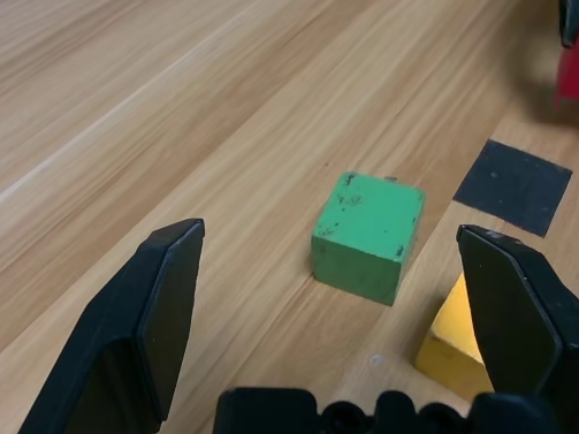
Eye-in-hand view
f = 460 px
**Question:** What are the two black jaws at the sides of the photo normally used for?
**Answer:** They are normally used for gripping and picking up objects.

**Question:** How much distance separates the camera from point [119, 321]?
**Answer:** 3.1 inches

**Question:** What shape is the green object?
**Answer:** Roughly a cube

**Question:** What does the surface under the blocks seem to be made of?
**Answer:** It seems to be made of wood, or a material with a wood-grain finish.

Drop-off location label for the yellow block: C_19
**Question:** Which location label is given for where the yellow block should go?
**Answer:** The yellow block should go to C_19.

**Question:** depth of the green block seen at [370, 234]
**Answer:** 7.5 inches

